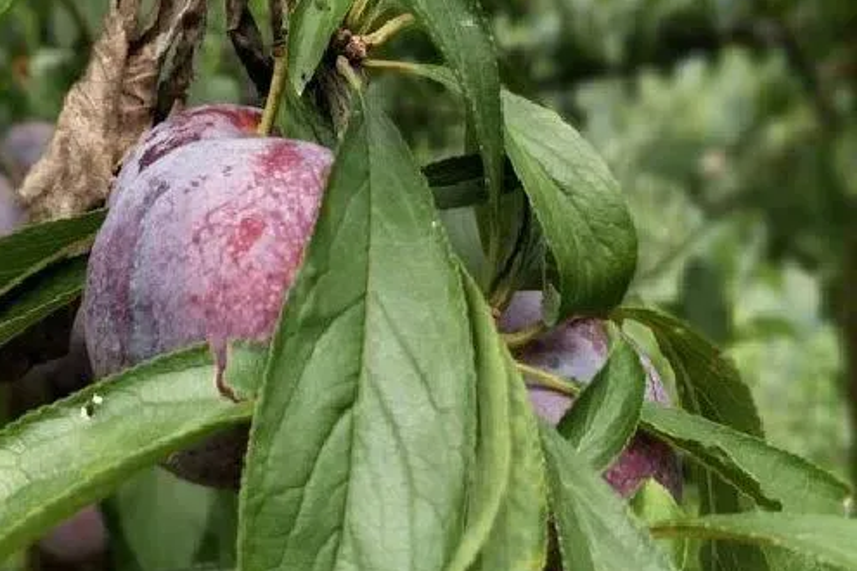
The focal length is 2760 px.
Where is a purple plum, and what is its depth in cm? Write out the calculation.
Location: (201, 251)
Endpoints: (170, 469), (239, 106)
Span in the image = √((239 − 170)² + (469 − 106)²) = 369 px
Actual span ≈ 5.1 cm
Distance from the camera = focal length × actual span / span in the image = 2760 × 5.1 / 369 = 38.1 cm
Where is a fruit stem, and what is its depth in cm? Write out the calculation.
Location: (274, 92)
Endpoints: (265, 135), (283, 45)
Span in the image = √((283 − 265)² + (135 − 45)²) = 92 px
Actual span ≈ 1.4 cm
Distance from the camera = focal length × actual span / span in the image = 2760 × 1.4 / 92 = 42.0 cm
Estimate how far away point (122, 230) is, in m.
0.386
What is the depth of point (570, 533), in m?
0.357
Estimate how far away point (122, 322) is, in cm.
38.1
